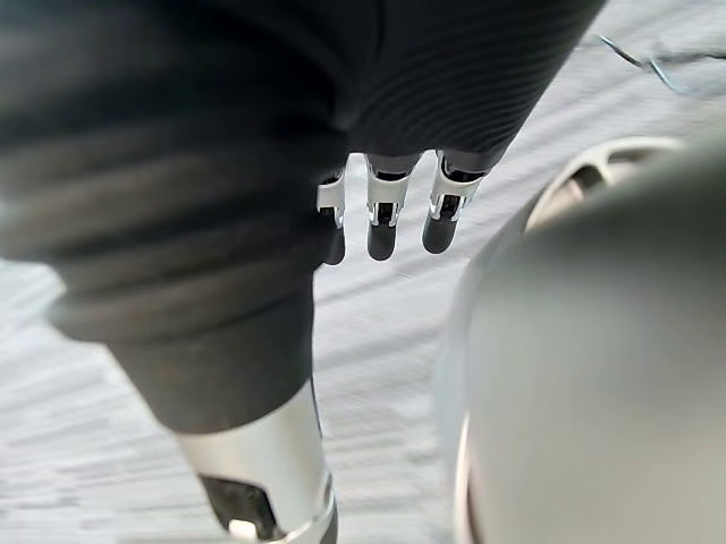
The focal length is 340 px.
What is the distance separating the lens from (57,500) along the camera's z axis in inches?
43.67

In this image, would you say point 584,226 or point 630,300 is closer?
point 630,300

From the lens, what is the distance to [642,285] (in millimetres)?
125

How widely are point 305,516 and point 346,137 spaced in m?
0.079

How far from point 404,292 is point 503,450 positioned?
48.7cm

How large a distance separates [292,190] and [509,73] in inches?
2.01

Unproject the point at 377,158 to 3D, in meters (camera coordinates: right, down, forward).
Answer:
(0.007, -0.041, 0.109)

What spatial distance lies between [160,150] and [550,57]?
7.2 cm

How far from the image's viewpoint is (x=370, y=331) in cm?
65.8

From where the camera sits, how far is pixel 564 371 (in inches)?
5.43

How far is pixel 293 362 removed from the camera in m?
0.062

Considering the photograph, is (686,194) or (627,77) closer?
(686,194)

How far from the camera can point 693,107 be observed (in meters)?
0.467

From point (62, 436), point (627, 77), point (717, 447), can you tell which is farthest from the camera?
point (62, 436)

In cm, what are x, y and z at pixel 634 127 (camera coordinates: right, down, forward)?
(41.2, -23.3, 49.9)

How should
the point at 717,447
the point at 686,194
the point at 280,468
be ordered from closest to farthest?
the point at 280,468 → the point at 717,447 → the point at 686,194

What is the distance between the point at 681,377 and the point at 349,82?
0.461 feet

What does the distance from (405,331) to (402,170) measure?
0.521 meters

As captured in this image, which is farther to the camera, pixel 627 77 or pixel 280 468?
pixel 627 77

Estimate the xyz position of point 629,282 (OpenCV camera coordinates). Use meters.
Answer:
(0.103, -0.001, 0.128)

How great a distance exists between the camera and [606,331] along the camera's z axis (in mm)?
129

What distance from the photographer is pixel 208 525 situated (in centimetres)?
79.3

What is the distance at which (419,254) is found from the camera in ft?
2.069
